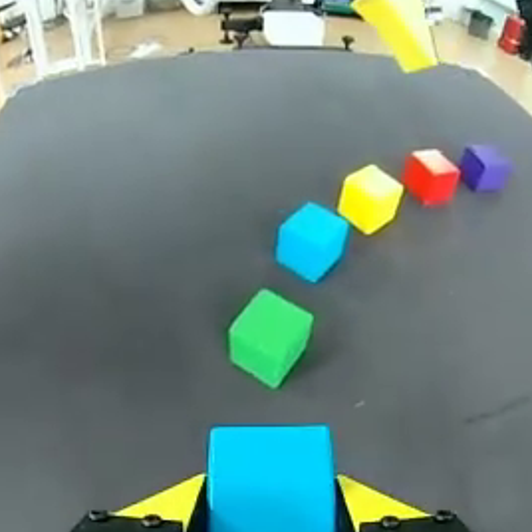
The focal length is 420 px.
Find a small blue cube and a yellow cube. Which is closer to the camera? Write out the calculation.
Small blue cube: pixel (316, 233), depth ≈ 23.4 cm
Yellow cube: pixel (374, 193), depth ≈ 26.1 cm
Comparison: 23.4 < 26.1
Answer: small blue cube
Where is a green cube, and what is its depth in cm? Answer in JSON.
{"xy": [270, 328], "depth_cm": 19.6}
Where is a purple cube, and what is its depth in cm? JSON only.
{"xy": [483, 169], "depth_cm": 30.6}
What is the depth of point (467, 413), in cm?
21.2
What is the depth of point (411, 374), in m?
0.224
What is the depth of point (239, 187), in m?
0.295
